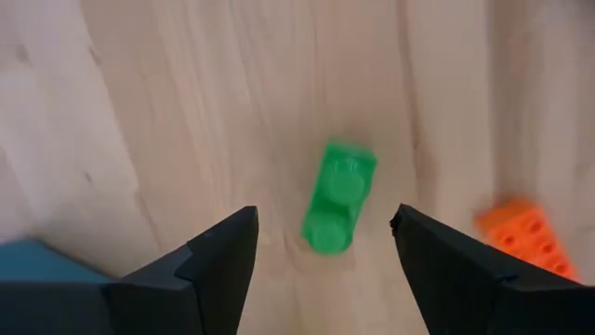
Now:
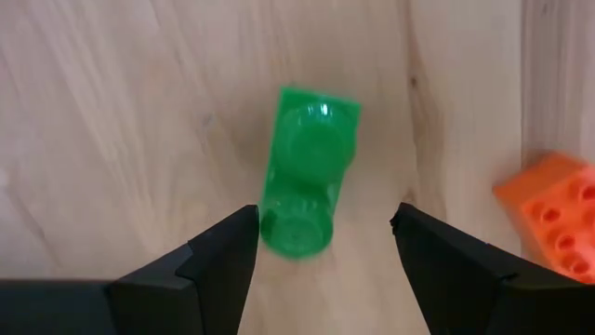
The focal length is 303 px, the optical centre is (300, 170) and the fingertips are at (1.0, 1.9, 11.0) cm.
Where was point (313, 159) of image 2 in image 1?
[345, 189]
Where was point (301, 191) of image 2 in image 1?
[334, 210]
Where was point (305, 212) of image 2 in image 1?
[335, 224]
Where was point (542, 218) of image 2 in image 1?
[503, 242]
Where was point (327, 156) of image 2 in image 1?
[353, 189]
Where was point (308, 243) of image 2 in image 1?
[335, 245]
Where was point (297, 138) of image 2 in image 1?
[334, 178]
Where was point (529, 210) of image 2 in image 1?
[495, 236]
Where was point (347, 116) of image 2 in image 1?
[367, 167]
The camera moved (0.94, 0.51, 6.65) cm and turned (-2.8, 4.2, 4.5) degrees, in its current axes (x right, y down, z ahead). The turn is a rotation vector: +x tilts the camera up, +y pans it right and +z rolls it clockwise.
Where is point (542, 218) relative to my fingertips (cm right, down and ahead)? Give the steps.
Same point in image 1: (503, 242)
Lens distortion: small
Corrected for the turn = (503, 242) rotated by (2.8, -4.2, -4.5) degrees = (475, 209)
Parallax in x = 475 - 542 = -67 px
Pixels from centre = 475 - 300 = 175 px
Depth = (focal length * move right - pixels from centre * move ahead) / parallax = (303 * 0.94 - 175 * 6.65) / (-67) = (284.82 - 1163.75) / (-67) = -878.93 / (-67) = 13.1 cm
Right of the camera ≈ 10.7 cm
Down from the camera ≈ 2.1 cm
From the fingertips = (right, down, depth) - fingertips = (10.7, 2.1, 13.1) - (1.0, 1.9, 11.0) = (9.7, 0.2, 2.1) cm
Between the fingers? no
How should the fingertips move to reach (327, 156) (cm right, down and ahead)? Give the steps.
Same point in image 1: (353, 189)
Lens distortion: small
Corrected for the turn = (353, 189) rotated by (2.8, -4.2, -4.5) degrees = (331, 171)
Parallax in y = 171 - 156 = 15 px
Pixels from centre = 171 - 170 = 1 px
Depth = (focal length * move down - pixels from centre * move ahead) / parallax = (303 * 0.51 - 1 * 6.65) / 15 = (154.53 - 6.65) / 15 = 147.88 / 15 = 9.9 cm
Right of the camera = (x - centre x) * depth / focal length = (327 - 300) * 9.9 / 303 = 0.9 cm
Down from the camera = (y - centre y) * depth / focal length = (156 - 170) * 9.9 / 303 = -0.5 cm
From the fingertips = (right, down, depth) - fingertips = (0.9, -0.5, 9.9) - (1.0, 1.9, 11.0) = (-0.1, -2.4, -1.1) cm
Between the fingers? no
